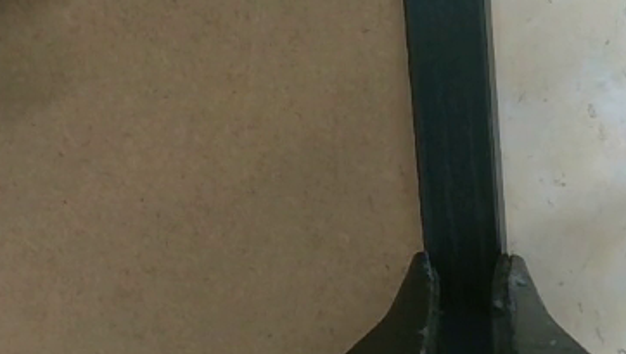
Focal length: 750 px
**What's the depth of the spot at pixel (511, 132) in this frame? In cm, please.**
15.2

**What's the depth of the spot at pixel (453, 334) in this frame? In cm, please.**
15.2

**What's the depth of the spot at pixel (426, 254) in this frame? In cm, please.**
15.0

**What's the depth of the spot at pixel (372, 30) in this frame? In cm, please.**
15.1

